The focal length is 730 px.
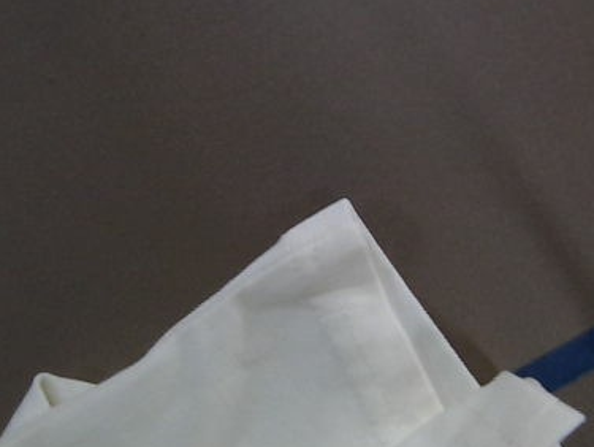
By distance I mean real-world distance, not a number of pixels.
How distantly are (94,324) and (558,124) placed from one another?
13.9 centimetres

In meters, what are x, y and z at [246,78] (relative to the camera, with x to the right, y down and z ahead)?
(-0.014, -0.040, 0.204)

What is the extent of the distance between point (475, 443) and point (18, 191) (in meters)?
0.143

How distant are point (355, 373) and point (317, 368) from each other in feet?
0.033

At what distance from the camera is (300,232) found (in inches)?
7.72

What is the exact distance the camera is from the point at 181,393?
195 mm

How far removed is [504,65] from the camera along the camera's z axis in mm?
199

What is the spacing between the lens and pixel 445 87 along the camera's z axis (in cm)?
20.0

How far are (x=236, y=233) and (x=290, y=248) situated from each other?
0.018 m

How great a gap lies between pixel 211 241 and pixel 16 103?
0.223 feet

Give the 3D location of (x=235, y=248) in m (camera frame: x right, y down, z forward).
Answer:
(-0.017, 0.007, 0.203)

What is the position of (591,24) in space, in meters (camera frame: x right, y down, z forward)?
(0.079, -0.053, 0.197)

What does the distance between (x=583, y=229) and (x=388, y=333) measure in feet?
0.196

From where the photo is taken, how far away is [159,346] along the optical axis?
0.194 m

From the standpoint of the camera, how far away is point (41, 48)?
20.9cm

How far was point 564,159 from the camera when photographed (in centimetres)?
19.7

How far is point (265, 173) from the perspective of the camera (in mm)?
203

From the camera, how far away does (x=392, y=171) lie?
0.657 feet
